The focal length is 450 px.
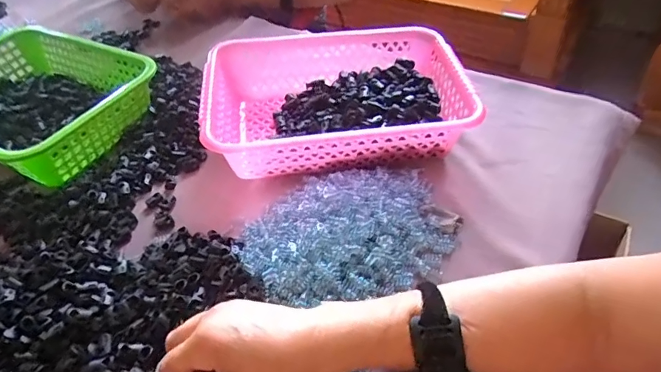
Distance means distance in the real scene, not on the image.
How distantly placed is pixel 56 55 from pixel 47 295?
1.476 feet

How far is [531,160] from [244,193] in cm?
34.7

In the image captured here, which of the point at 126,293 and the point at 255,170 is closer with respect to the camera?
the point at 126,293

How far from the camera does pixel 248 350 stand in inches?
12.33

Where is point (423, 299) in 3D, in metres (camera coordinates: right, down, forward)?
(0.070, 0.086, 0.340)

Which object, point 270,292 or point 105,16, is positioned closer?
point 270,292

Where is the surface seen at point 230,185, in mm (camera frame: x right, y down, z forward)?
(-123, -1, 558)

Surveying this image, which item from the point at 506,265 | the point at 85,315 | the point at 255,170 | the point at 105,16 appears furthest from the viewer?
the point at 105,16

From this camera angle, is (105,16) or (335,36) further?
(105,16)

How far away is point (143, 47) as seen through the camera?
0.83 meters

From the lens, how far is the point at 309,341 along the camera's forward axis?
0.32 meters

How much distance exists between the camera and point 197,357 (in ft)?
1.03

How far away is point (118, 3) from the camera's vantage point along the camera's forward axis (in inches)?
36.93

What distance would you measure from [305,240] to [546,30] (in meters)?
0.97

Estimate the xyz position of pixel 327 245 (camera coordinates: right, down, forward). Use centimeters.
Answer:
(-0.3, 5.7, 43.3)

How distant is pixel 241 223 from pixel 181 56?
24.75 inches

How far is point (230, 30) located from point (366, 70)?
0.40 metres

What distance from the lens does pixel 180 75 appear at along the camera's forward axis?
67.7 cm

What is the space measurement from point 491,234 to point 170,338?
0.32m

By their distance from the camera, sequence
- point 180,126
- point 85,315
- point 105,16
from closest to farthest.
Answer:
1. point 85,315
2. point 180,126
3. point 105,16

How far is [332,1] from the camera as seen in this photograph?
3.245 ft

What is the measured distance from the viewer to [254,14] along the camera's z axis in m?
0.86

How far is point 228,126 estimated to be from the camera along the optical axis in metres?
0.54
